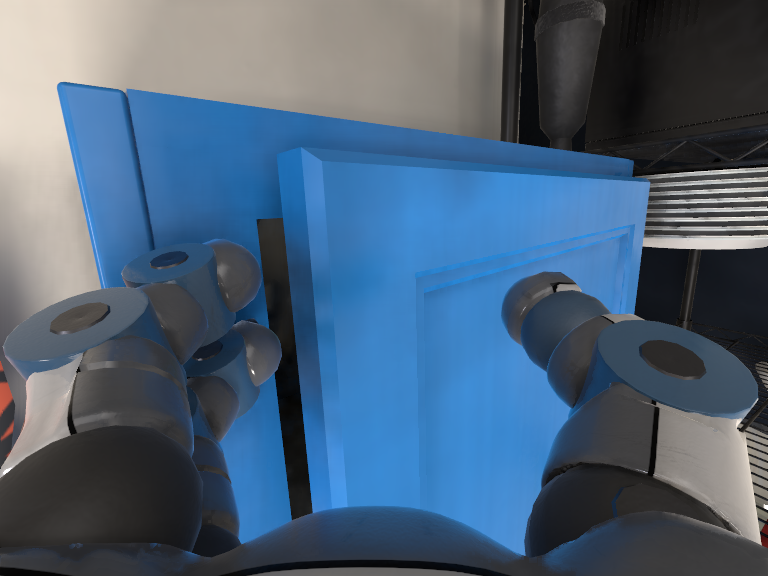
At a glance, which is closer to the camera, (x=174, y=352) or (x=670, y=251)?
(x=174, y=352)

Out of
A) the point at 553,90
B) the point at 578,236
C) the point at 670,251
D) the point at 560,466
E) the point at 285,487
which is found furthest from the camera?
the point at 670,251

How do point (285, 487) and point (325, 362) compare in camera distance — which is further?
point (285, 487)

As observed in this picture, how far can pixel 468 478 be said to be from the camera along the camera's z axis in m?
0.20

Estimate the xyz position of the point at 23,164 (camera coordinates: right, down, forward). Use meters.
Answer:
(-0.271, -0.093, 0.266)

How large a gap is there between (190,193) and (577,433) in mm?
129

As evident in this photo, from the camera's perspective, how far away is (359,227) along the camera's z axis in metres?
0.11

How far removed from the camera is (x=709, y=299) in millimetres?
1136

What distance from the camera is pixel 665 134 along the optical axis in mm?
509

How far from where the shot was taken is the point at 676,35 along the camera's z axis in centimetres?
48.3

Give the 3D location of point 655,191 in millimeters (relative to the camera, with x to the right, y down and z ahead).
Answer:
(294, -105, 384)

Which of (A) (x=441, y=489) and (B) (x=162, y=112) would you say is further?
(A) (x=441, y=489)

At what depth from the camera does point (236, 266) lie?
0.313 ft

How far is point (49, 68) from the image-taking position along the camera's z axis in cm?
26.7

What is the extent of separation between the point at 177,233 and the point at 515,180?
149 millimetres

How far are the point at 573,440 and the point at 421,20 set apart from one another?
0.57m

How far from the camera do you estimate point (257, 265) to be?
0.10 m

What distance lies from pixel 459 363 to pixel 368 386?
0.07 m

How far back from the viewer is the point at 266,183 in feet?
0.44

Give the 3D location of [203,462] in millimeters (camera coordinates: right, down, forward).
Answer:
(-40, 39, 78)

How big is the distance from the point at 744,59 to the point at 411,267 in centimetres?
59.2

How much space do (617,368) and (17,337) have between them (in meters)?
0.11

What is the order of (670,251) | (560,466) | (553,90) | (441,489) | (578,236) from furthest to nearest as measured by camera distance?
(670,251), (553,90), (578,236), (441,489), (560,466)
